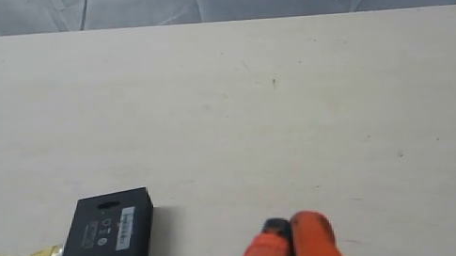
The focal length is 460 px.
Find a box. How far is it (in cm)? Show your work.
Location: (106, 247)
Opposite edges: (64, 244), (149, 253)
Apparent span = √((149 - 64)² + (253 - 244)²) = 85 px
True span ≈ 5.9 cm
Distance from the camera = focal length × true span / apparent span = 460 × 5.9 / 85 = 31.9 cm
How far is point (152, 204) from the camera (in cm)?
38.3
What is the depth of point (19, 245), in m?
0.370
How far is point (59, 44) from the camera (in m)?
0.687
